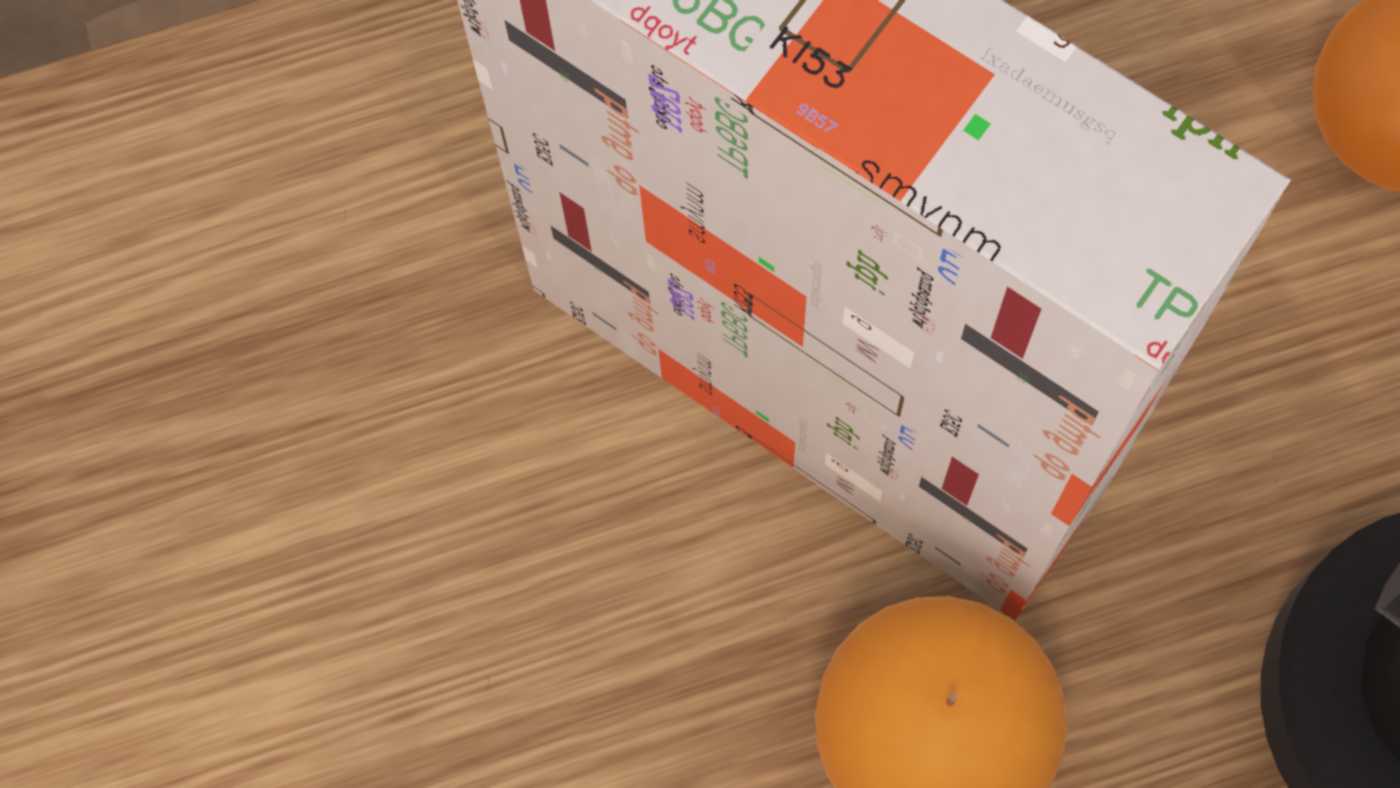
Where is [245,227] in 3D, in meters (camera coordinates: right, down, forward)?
(-0.165, -0.061, 0.811)

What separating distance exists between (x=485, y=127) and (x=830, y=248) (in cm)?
28.5

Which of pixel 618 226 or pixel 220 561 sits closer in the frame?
pixel 618 226

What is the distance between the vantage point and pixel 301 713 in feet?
2.486

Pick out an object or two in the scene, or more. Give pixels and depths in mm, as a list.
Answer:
- box [876, 242]: 542 mm

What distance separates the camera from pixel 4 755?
756 millimetres

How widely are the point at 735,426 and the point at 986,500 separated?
0.139 metres

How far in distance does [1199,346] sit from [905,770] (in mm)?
206

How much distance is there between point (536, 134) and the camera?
64.3 cm

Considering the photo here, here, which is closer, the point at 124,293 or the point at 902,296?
the point at 902,296

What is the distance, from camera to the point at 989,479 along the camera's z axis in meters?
0.646

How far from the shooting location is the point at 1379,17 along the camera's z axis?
0.761 m

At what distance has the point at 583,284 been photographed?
0.750 metres

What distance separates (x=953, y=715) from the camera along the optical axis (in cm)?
67.9

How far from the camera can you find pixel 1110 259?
0.505 metres

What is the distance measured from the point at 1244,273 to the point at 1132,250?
30.9cm

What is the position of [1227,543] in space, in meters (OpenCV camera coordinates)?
(0.182, 0.052, 0.769)

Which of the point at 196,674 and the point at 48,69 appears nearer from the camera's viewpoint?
the point at 196,674
